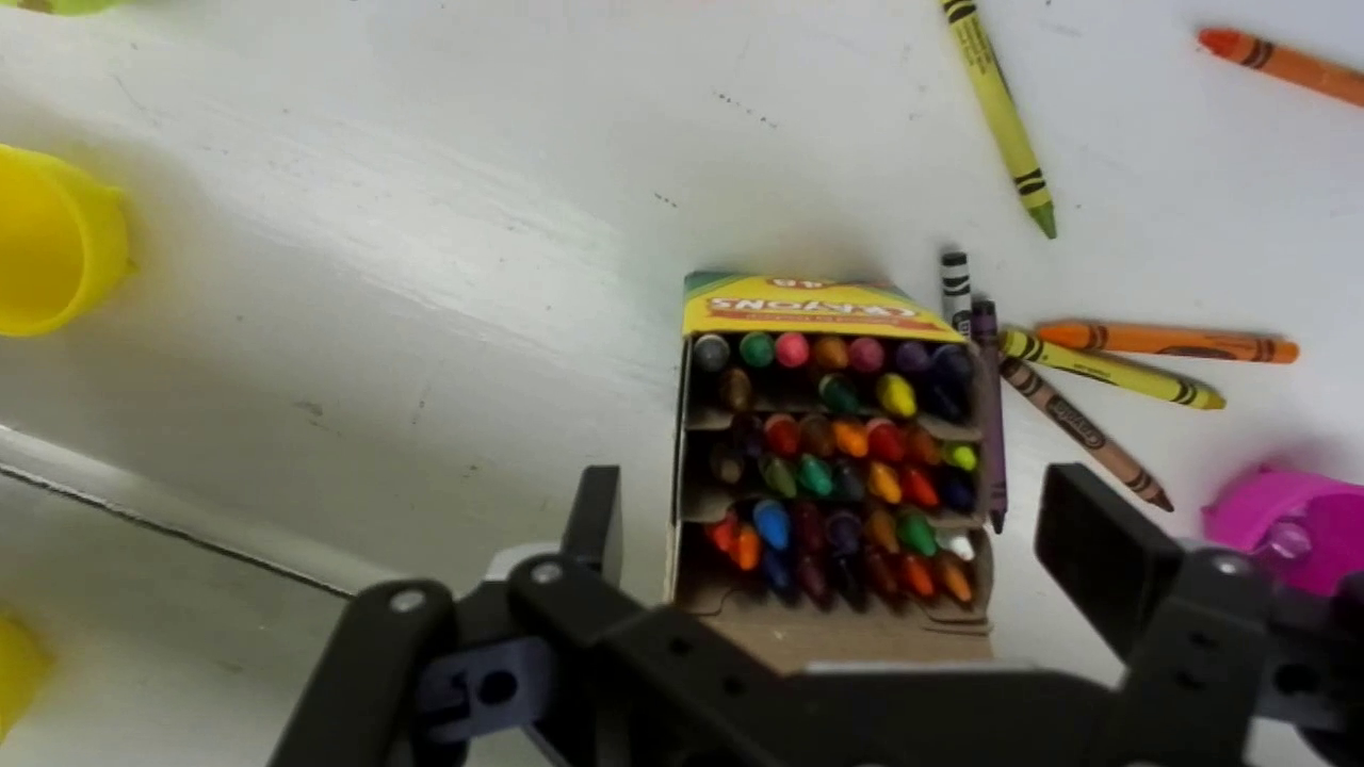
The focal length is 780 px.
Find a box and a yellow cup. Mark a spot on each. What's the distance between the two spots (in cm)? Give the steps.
Box: pixel (816, 304), depth ≈ 22.1 cm
Yellow cup: pixel (53, 239), depth ≈ 26.1 cm
Difference in the image plane ≈ 25.0 cm
Depth difference = 26.1 − 22.1 = 4.0 cm
Distance = √(difference in the image plane² + depth difference²) = √(25.0² + 4.0²) = 25.3 cm
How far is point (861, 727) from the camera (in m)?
0.078
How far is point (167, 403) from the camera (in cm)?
29.1
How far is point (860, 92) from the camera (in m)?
0.251
